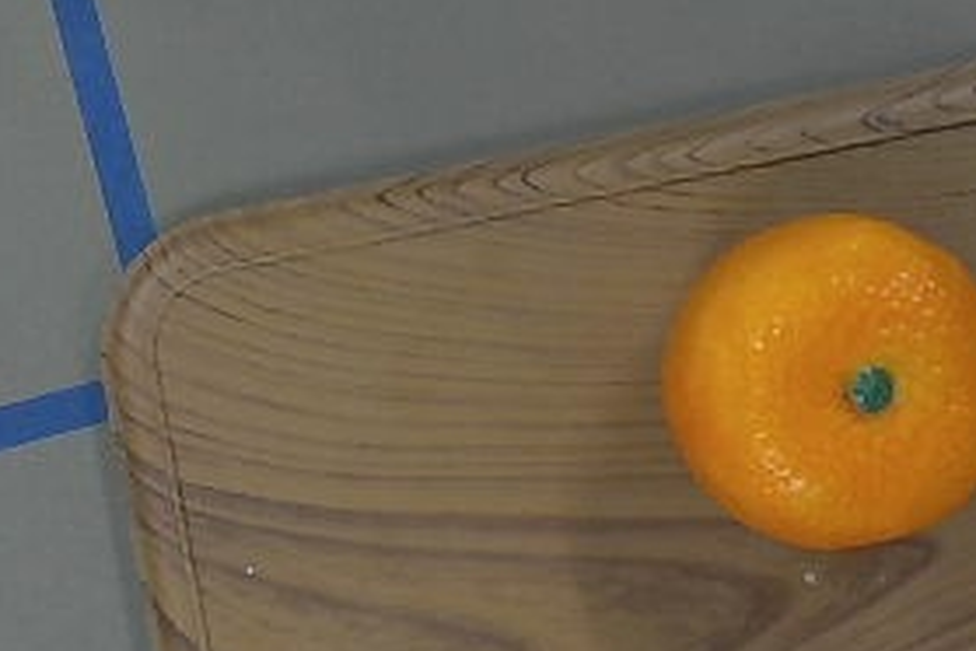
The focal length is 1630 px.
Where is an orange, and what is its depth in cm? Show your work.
Location: (834, 372)
Endpoints: (786, 226), (890, 538)
Size in pixels = sqrt((890 - 786)^2 + (538 - 226)^2) = 329 px
Actual size ≈ 6.7 cm
Distance from the camera = focal length * actual size / size in pixels = 1630 * 6.7 / 329 = 33.2 cm
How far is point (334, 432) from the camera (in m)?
0.375
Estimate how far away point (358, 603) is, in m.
0.372
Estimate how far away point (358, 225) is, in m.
0.381
